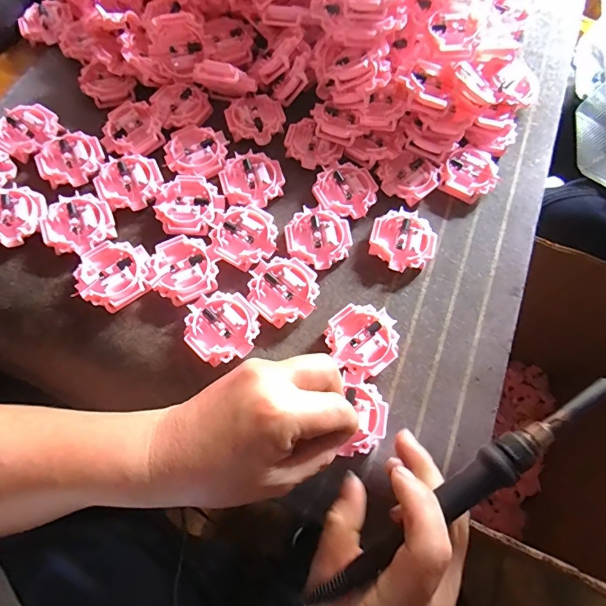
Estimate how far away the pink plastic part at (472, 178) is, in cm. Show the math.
Endpoints: (444, 163), (495, 186)
Real span ≈ 5.1 cm
Span in the image = √((495 - 444)² + (186 - 163)²) = 56 px
Focal length ≈ 400 px
Depth = focal length · real span / span in the image = 400 · 5.1 / 56 = 36.4 cm
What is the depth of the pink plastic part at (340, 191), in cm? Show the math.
Endpoints: (311, 190), (377, 190)
Real span ≈ 5.7 cm
Span in the image = 377 - 311 = 66 px
Depth = focal length · real span / span in the image = 400 · 5.7 / 66 = 34.5 cm
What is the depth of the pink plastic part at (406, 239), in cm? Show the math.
Endpoints: (368, 240), (437, 239)
Real span ≈ 5.7 cm
Span in the image = √((437 - 368)² + (240 - 239)²) = 69 px
Depth = focal length · real span / span in the image = 400 · 5.7 / 69 = 33.0 cm
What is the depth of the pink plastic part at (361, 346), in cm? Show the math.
Endpoints: (361, 305), (361, 379)
Real span ≈ 5.6 cm
Span in the image = 379 - 305 = 74 px
Depth = focal length · real span / span in the image = 400 · 5.6 / 74 = 30.3 cm
